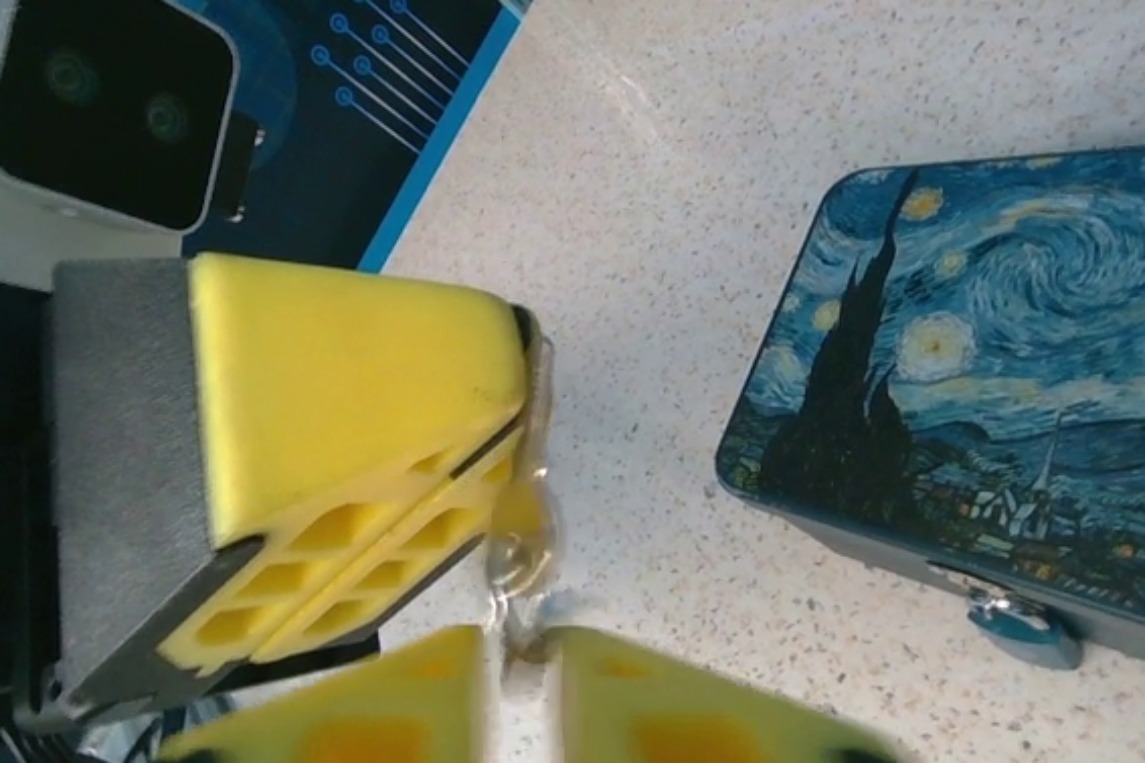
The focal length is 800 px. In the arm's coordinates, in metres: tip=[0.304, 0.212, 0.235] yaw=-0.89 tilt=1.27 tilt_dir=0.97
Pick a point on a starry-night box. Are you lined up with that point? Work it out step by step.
Starry-night box: at (963, 385)
Going straight down, the gripper lands: below the image
Error right in the image ≈ 0.036 m
Error up in the image ≈ 0.108 m
Image right, in the arm's axes = (cos(yaw), sin(yaw)) = (cos(-0.89), sin(-0.89)) = (0.629, -0.777)
Image up, in the arm's axes = (-sin(yaw), cos(yaw)) = (0.777, 0.629)
Move = error right × image right + error up × image up = 0.036 × (0.629, -0.777) + 0.108 × (0.777, 0.629) = (0.107, 0.040) m
New position = tip + move = (0.304, 0.212) + (0.107, 0.040) = (0.411, 0.252) m
Length of the move = √(0.107² + 0.040²) = 0.114 m
Lined up (within 0.02 m)? 0.114 ≥ 0.02, so no
